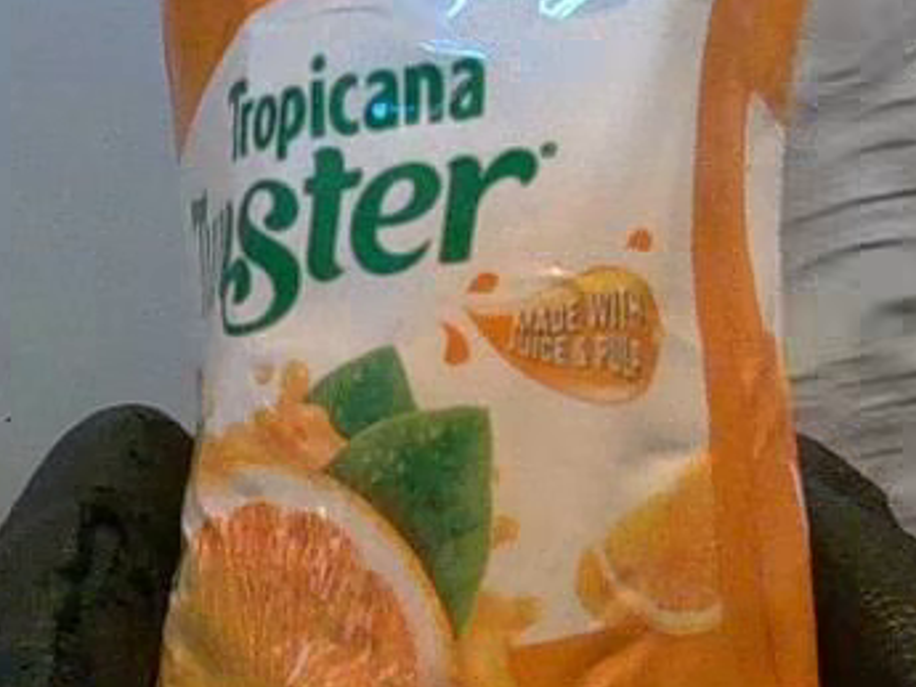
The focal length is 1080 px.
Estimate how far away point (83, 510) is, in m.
0.076
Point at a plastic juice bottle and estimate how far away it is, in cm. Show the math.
Location: (500, 409)
Opposite edges: (203, 379), (781, 379)
Apparent span = 781 - 203 = 578 px
Real span ≈ 3.8 cm
Depth = focal length * real span / apparent span = 1080 * 3.8 / 578 = 7.1 cm
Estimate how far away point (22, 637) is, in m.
0.065
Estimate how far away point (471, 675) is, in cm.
6.3
